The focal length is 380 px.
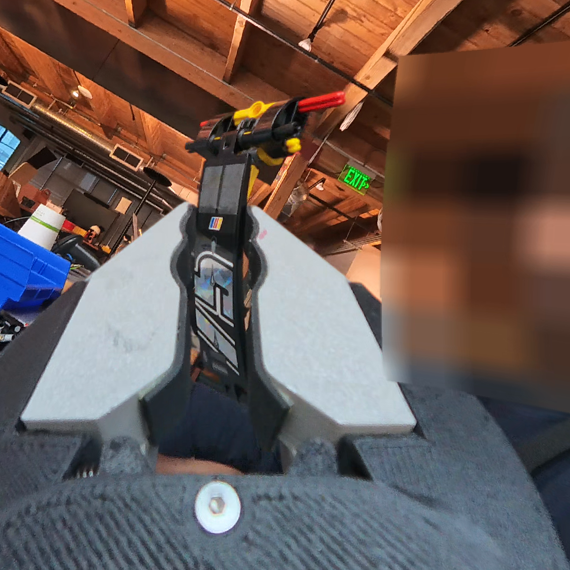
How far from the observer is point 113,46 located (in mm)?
3824

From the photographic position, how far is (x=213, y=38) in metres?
3.956

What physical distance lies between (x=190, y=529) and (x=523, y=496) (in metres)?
0.048

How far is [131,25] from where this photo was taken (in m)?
3.848

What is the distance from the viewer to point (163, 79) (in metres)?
4.012

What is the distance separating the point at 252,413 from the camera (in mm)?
82

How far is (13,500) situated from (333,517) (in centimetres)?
4.4

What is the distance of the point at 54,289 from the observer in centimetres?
66.6

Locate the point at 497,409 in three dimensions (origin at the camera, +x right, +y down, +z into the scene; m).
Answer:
(0.166, 0.098, 0.361)

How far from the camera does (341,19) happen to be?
10.206 feet

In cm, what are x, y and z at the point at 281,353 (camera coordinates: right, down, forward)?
(-0.2, 1.3, 7.9)

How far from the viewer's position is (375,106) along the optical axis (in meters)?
3.991

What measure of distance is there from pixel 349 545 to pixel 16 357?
0.212ft

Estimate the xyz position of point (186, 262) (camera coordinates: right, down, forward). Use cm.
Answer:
(-3.0, -0.7, 10.6)

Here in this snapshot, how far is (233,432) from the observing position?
1.381ft
